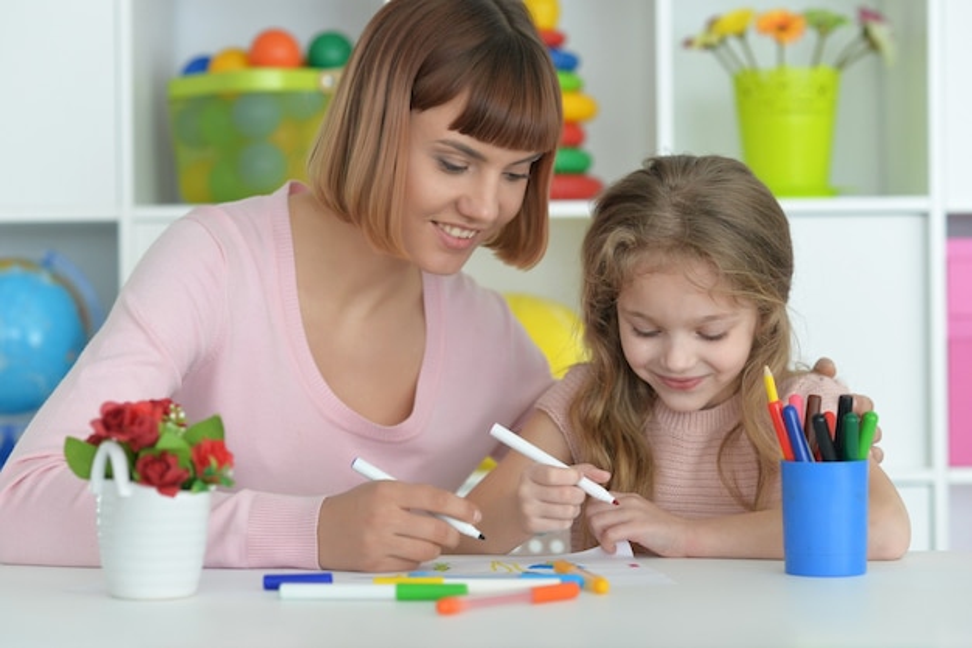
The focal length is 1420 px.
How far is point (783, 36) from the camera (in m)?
2.518
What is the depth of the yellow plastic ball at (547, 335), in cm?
239.6
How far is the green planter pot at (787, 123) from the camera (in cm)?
250.0
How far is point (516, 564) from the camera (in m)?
1.185
